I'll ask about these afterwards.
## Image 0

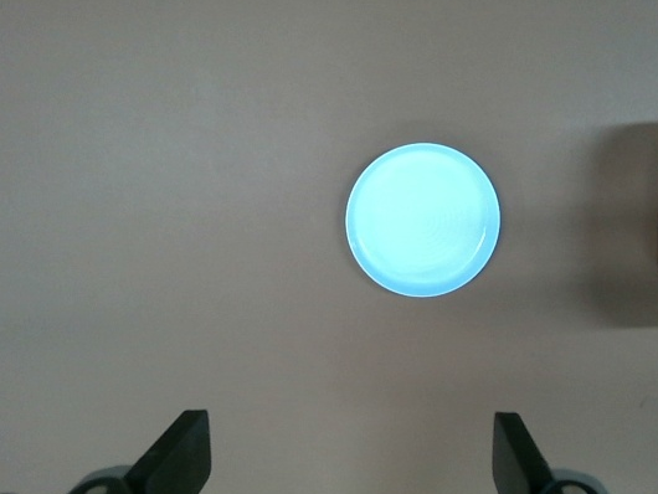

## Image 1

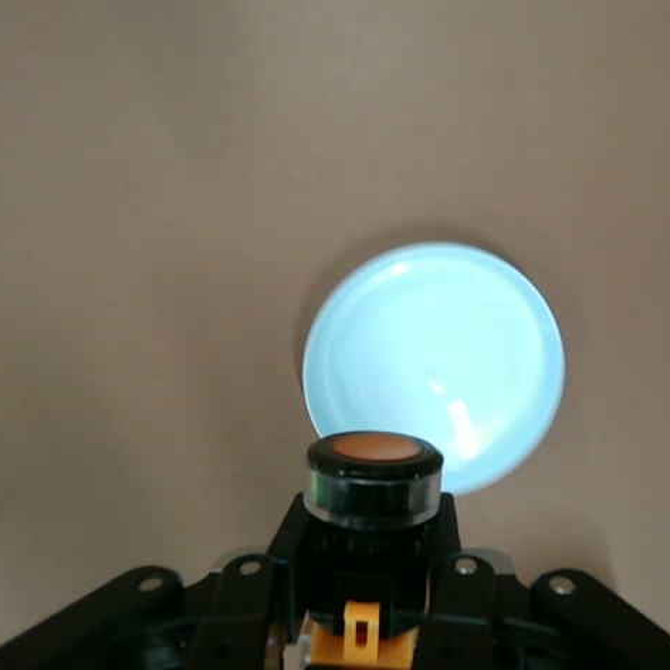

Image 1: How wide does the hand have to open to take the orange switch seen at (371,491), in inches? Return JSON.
{"result_in": 1.3}
